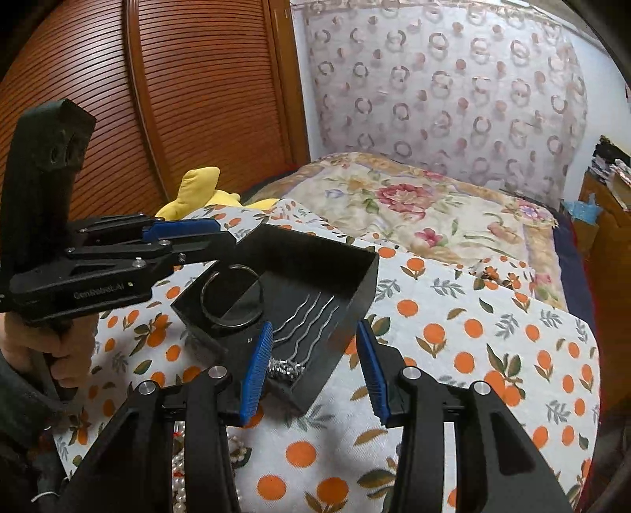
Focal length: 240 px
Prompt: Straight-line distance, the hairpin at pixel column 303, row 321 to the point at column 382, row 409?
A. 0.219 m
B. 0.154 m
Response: B. 0.154 m

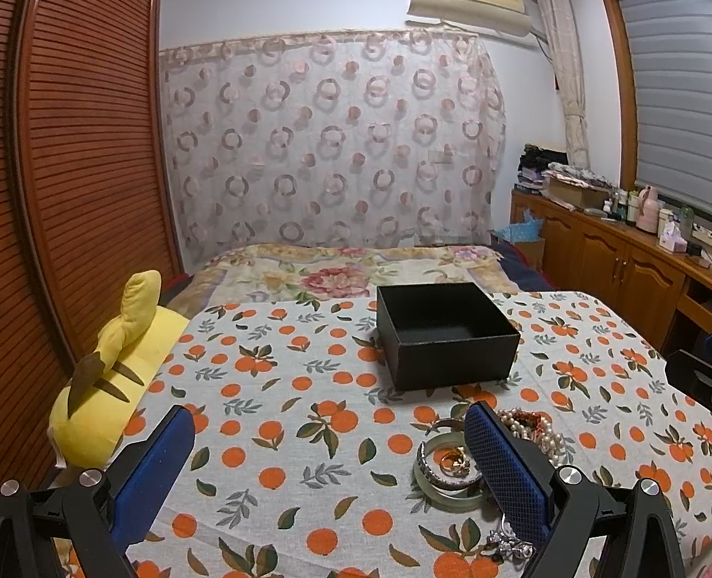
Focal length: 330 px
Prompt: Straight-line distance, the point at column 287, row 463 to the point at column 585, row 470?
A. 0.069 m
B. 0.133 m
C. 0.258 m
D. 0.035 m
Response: C. 0.258 m

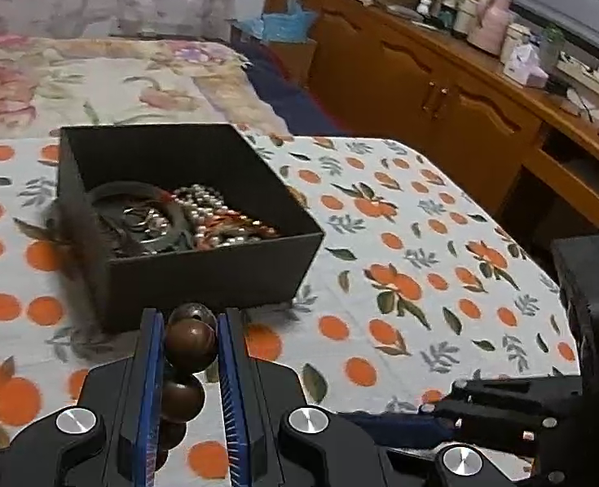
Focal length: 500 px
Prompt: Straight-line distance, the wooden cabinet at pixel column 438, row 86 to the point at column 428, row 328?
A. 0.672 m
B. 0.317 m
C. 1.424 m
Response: C. 1.424 m

